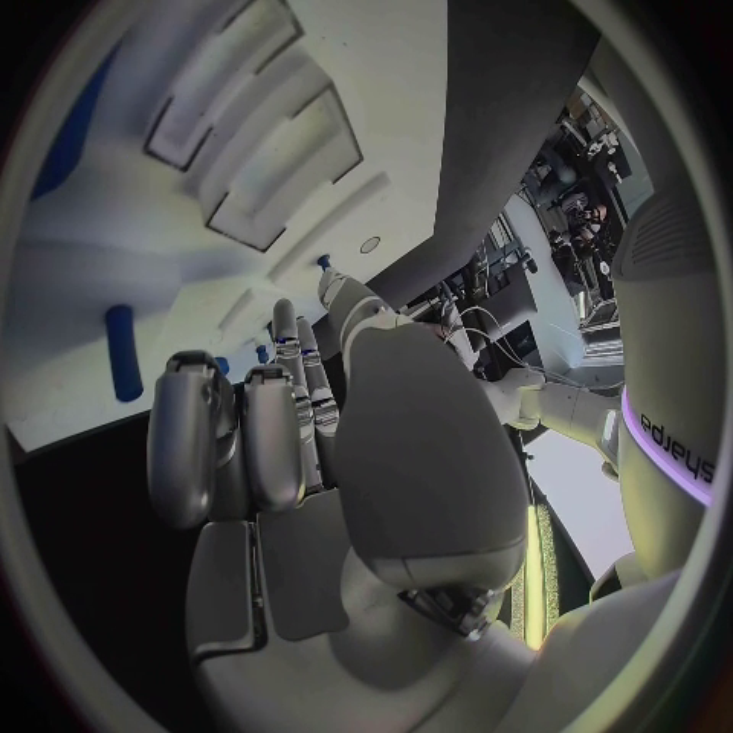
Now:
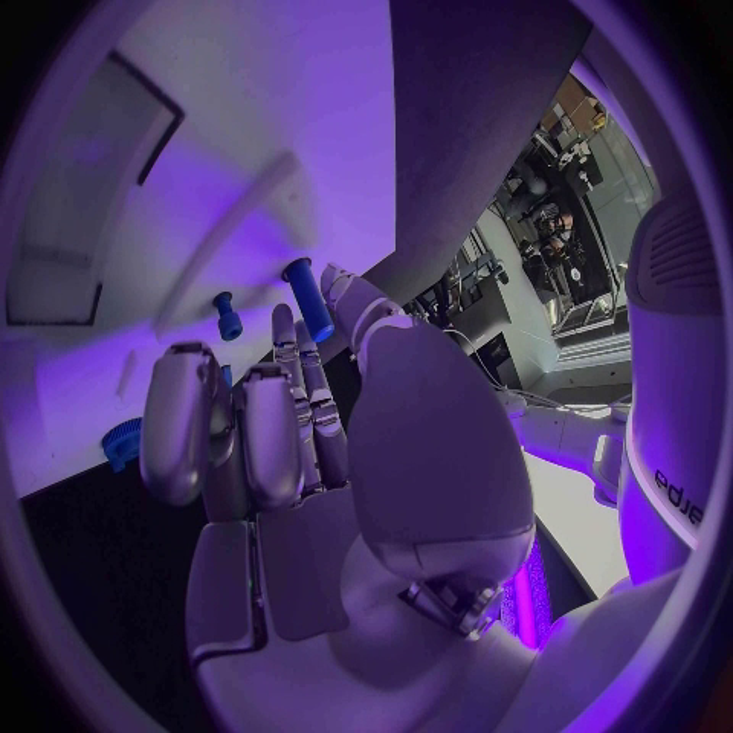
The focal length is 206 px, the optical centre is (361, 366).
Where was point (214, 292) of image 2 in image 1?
[317, 252]
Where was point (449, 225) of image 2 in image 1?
[476, 214]
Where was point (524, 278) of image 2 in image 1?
[553, 268]
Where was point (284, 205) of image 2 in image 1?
[372, 201]
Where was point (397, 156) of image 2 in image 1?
[439, 170]
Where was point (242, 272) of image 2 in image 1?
[337, 241]
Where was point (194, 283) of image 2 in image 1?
[309, 243]
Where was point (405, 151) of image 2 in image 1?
[444, 166]
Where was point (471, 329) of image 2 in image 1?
[496, 315]
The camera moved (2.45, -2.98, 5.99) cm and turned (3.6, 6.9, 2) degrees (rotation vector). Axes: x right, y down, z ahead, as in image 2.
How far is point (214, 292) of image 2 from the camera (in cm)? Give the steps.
In image 1: (317, 252)
Lens distortion: too large to triangulate
Depth: about 9.4 cm
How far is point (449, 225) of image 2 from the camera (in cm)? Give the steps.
In image 1: (476, 214)
Lens distortion: too large to triangulate
Depth: about 25.4 cm
